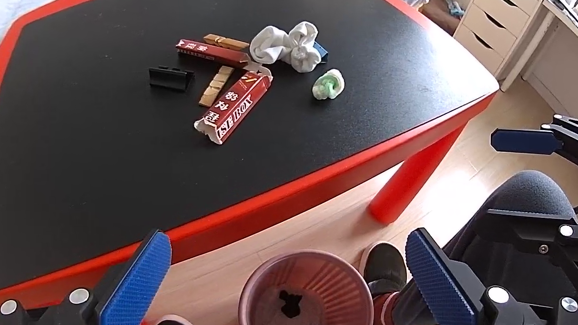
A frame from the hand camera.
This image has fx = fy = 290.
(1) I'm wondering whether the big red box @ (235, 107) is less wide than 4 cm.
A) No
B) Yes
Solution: B
